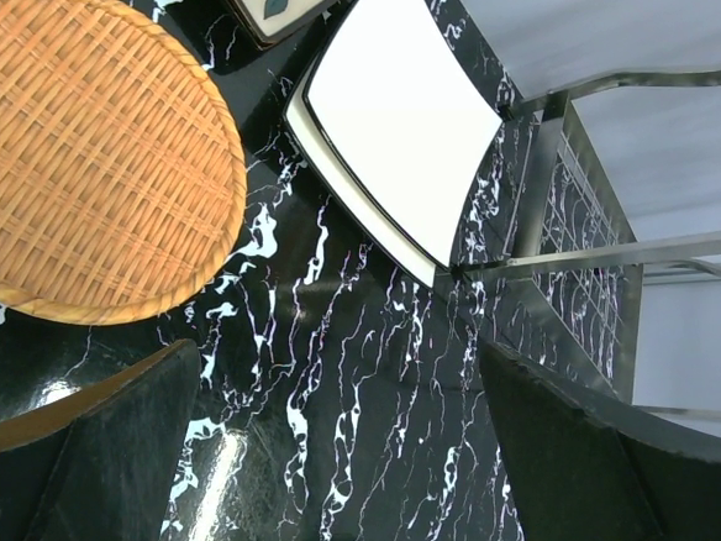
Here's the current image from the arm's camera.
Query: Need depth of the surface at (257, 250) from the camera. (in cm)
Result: 34.5 cm.
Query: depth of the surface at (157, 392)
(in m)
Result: 0.109 m.
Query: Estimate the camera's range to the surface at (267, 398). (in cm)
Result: 34.0 cm.
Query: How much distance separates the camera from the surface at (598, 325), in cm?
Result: 82.5 cm.
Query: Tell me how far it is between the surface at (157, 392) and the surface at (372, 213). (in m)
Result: 0.314 m.
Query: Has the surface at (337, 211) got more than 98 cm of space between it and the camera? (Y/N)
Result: N.
